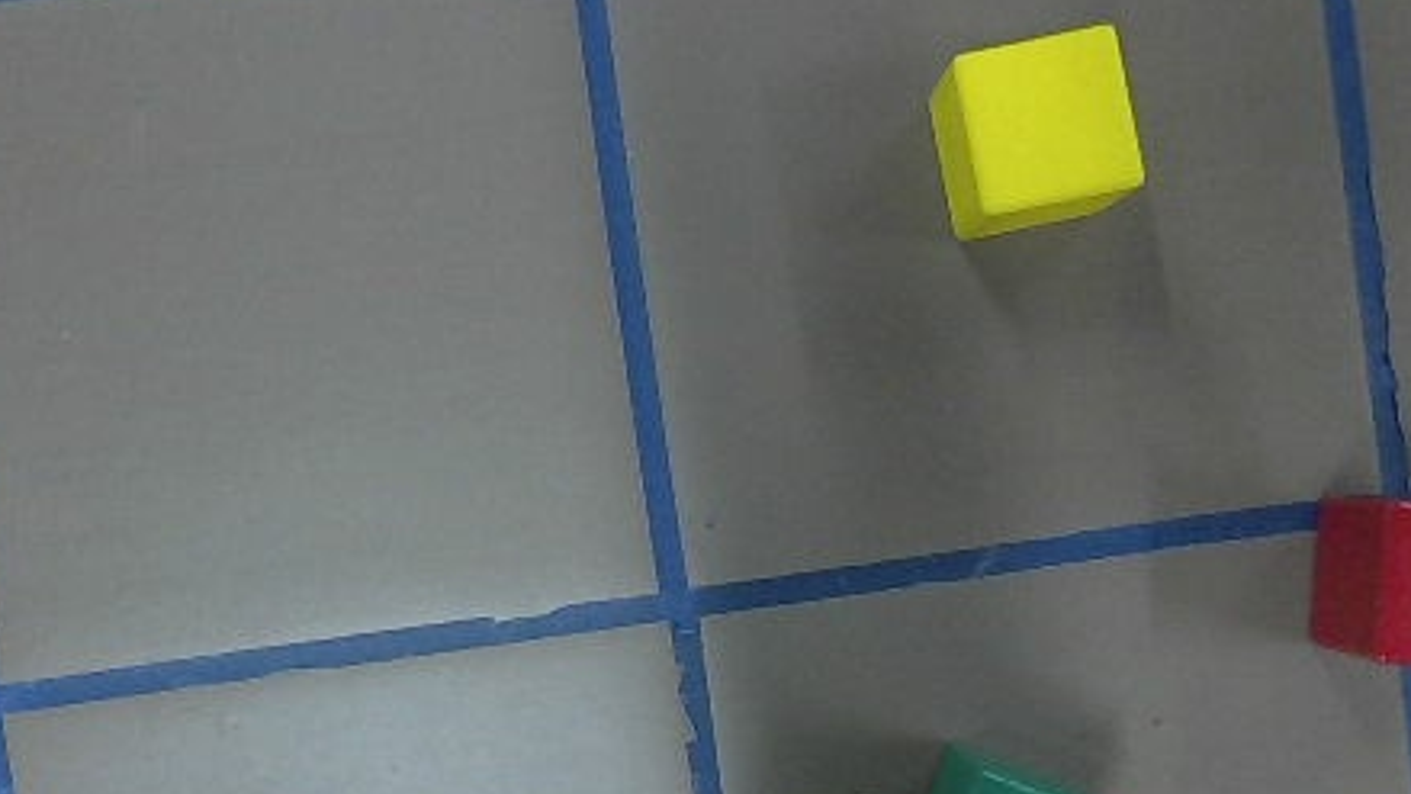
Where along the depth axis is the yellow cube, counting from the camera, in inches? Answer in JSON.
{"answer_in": 17.4}
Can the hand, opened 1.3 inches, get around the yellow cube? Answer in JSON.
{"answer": false}
